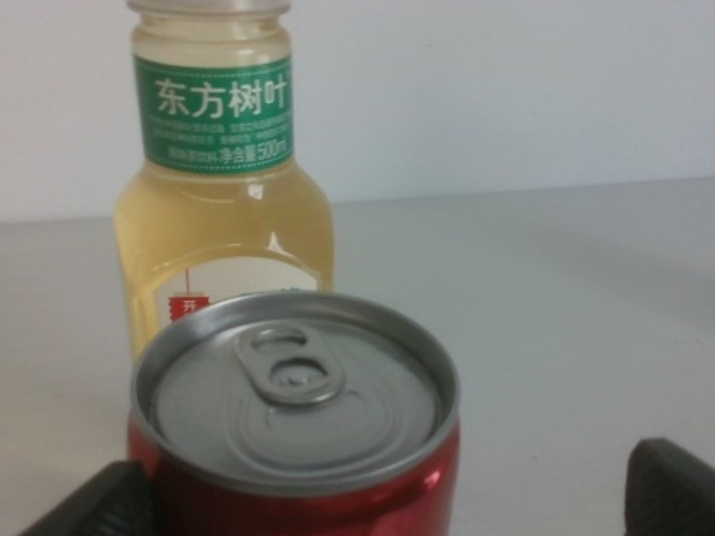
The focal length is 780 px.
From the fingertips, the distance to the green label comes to 114 mm.
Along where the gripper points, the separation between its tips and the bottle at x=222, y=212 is 96 mm.
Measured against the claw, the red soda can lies left.
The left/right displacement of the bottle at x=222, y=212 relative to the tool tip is 42 mm left.
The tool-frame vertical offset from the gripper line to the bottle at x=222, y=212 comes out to 20 mm up.
